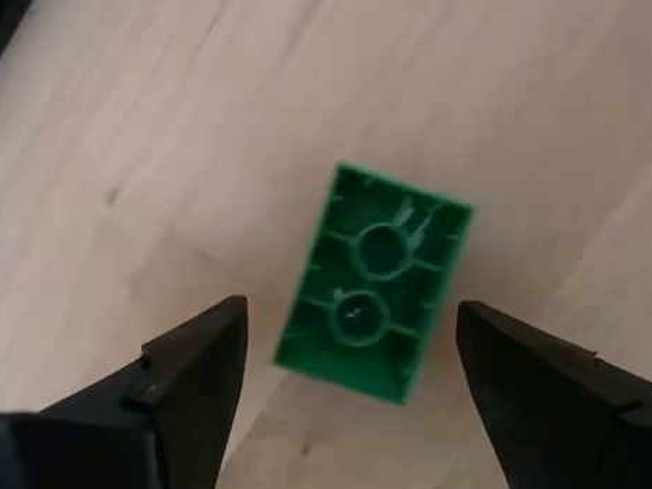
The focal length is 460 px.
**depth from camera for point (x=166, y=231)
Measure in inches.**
5 inches

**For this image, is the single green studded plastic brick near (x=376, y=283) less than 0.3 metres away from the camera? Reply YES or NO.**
YES

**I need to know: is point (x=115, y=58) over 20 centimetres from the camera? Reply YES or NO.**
NO

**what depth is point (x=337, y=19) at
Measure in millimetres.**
118 millimetres

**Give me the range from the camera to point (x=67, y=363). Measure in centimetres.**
12 centimetres

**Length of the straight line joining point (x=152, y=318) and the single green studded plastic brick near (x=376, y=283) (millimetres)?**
61 millimetres

